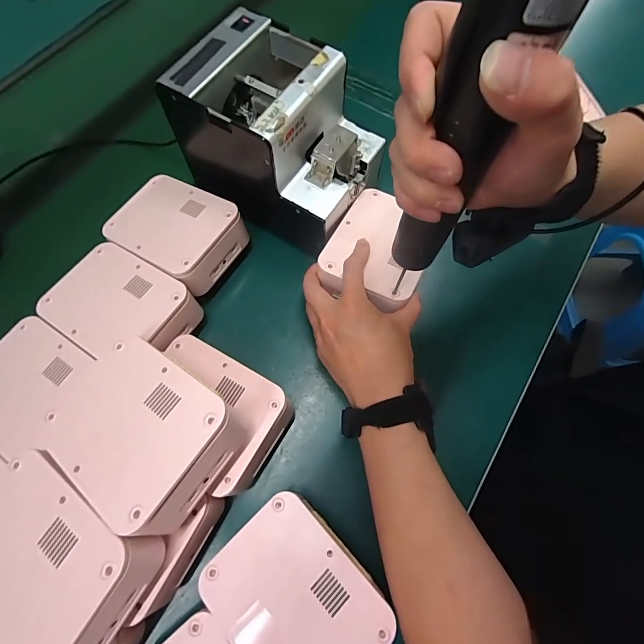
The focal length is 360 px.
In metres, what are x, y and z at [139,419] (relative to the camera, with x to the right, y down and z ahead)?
(-0.127, 0.068, 0.251)

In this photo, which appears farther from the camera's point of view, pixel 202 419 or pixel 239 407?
pixel 239 407

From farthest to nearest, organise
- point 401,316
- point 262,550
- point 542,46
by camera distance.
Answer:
point 401,316
point 262,550
point 542,46

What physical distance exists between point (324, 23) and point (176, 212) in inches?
21.44

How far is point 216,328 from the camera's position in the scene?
0.389m

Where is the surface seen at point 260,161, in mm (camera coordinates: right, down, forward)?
(-64, -167, 374)

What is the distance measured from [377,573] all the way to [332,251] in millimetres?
282

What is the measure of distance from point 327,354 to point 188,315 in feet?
0.489

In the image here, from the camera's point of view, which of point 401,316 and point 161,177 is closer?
point 401,316

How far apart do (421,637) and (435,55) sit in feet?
1.123

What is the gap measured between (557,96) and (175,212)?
348 mm

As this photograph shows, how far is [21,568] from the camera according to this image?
0.224m

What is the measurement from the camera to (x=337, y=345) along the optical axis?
0.312 meters

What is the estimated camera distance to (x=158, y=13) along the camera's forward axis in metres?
0.663

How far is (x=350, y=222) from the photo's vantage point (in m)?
0.378

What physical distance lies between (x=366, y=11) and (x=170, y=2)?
0.369 metres

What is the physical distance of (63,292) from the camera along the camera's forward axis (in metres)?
0.350

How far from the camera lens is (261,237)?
42.0cm

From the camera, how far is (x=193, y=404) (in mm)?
249

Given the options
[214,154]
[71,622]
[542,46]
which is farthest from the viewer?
[214,154]

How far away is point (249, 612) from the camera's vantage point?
0.263 metres

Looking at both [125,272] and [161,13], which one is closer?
[125,272]

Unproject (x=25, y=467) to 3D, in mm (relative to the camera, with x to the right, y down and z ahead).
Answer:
(-210, 103, 254)
